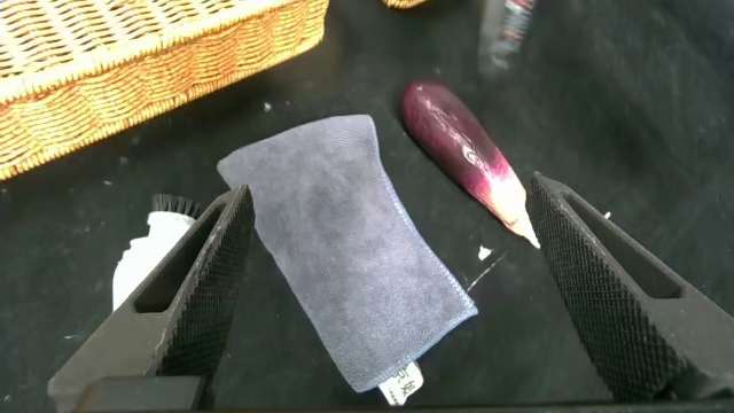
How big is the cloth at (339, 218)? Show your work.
Actual size ≈ 16.7 cm
Edges: (286, 131), (421, 353)
Size in pixels = √((421 − 286)² + (353 − 131)²) = 260 px
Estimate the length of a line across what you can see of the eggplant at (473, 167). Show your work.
Actual size ≈ 4.1 cm
Edges: (457, 182), (496, 146)
Size in pixels = √((496 − 457)² + (182 − 146)²) = 53 px
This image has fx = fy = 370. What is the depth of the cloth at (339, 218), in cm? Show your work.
Distance = focal length × actual size ÷ size in pixels = 370 × 16.7 ÷ 260 = 23.8 cm
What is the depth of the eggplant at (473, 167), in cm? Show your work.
Distance = focal length × actual size ÷ size in pixels = 370 × 4.1 ÷ 53 = 28.6 cm
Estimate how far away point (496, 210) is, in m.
0.294
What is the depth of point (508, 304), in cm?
28.6
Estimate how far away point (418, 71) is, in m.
0.334
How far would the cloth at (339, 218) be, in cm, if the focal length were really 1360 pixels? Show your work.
Distance = focal length × actual size ÷ size in pixels = 1360 × 16.7 ÷ 260 = 87.4 cm
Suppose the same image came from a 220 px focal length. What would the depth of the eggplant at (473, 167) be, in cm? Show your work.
Distance = focal length × actual size ÷ size in pixels = 220 × 4.1 ÷ 53 = 17.0 cm
